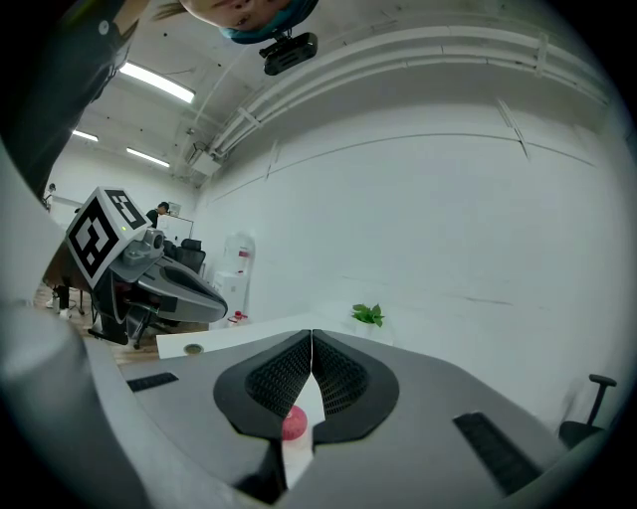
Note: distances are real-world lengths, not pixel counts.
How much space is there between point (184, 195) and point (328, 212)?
15.620 ft

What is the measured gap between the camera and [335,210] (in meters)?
1.081

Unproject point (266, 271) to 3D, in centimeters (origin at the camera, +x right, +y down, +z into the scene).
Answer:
(-50.0, 17.6, 140.5)

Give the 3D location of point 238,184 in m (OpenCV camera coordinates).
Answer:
(-1.276, -1.117, 2.127)

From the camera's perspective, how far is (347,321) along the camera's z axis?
0.907 metres

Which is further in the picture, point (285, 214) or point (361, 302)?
point (285, 214)

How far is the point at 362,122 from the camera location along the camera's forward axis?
1.063 m

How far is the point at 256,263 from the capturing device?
151.4 cm

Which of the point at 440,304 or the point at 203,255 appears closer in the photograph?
the point at 440,304

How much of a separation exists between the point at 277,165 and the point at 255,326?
5.611 feet

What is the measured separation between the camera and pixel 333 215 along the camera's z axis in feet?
3.553

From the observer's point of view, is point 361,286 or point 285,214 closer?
point 361,286

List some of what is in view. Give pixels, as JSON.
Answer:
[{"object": "apple", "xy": [293, 425]}]

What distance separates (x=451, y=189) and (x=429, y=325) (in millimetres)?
786

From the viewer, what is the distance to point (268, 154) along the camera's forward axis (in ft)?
5.898

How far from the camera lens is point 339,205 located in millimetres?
1067

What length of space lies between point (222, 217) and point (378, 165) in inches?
95.88

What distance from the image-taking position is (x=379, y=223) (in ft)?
2.932
